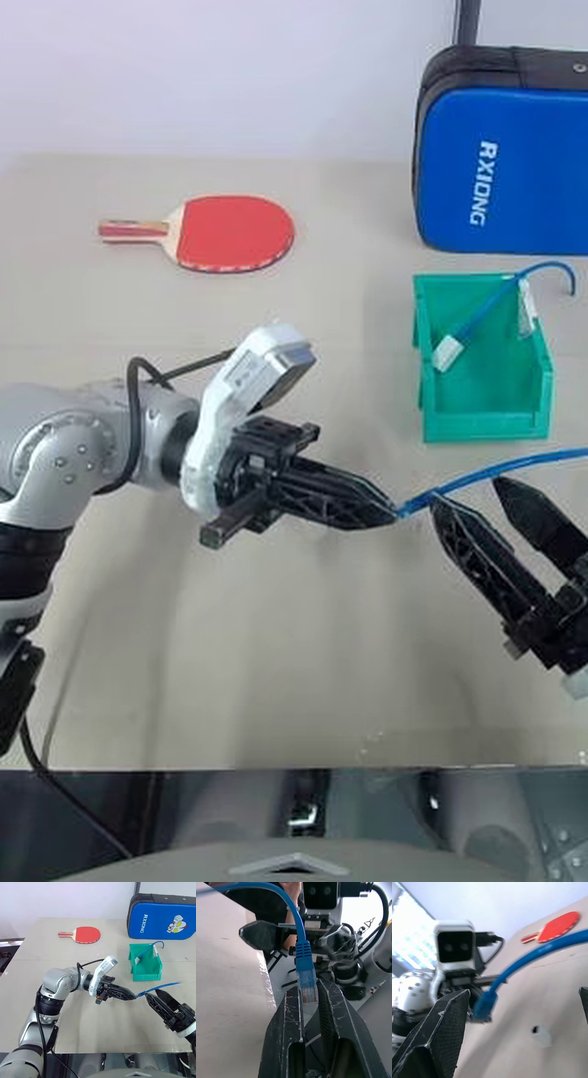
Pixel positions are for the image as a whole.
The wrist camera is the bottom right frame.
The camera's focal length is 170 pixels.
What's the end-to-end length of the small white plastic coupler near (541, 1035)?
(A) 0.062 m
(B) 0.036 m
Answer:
B
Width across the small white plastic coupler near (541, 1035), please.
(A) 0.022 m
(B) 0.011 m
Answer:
A
